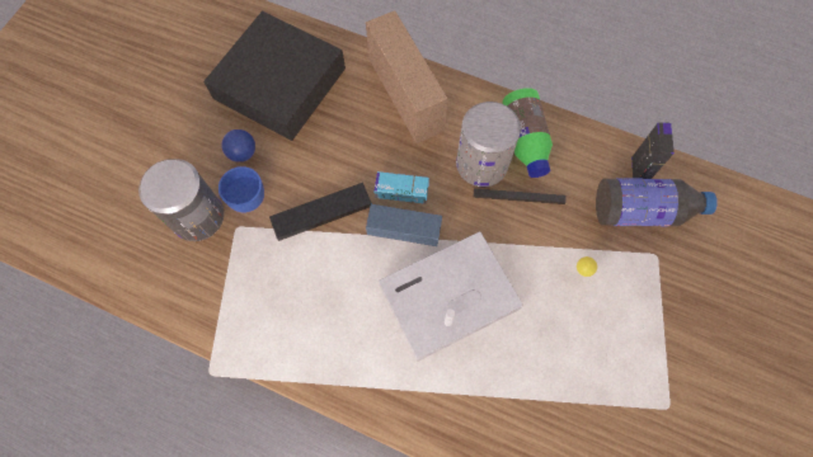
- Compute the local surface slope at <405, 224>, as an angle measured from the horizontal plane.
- 0°.
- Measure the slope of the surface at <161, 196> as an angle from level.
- 0°.
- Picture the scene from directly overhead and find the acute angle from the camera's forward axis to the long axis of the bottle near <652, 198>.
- 88°.
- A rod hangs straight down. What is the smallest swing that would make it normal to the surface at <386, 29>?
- 0°.
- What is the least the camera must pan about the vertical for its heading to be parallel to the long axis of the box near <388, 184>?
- 81°.
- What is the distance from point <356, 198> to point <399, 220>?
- 74 mm.
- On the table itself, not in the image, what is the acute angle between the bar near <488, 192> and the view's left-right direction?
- 5°.
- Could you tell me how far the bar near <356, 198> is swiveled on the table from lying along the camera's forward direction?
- 69°.
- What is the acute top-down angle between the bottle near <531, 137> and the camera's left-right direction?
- 81°.
